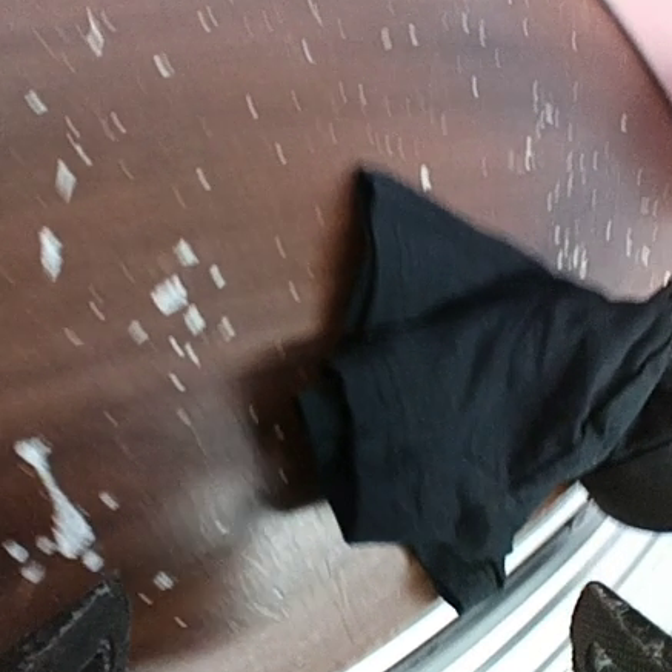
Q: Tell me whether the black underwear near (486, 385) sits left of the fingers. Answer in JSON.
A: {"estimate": false}
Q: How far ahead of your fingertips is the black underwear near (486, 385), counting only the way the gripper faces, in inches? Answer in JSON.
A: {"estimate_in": 3.2}
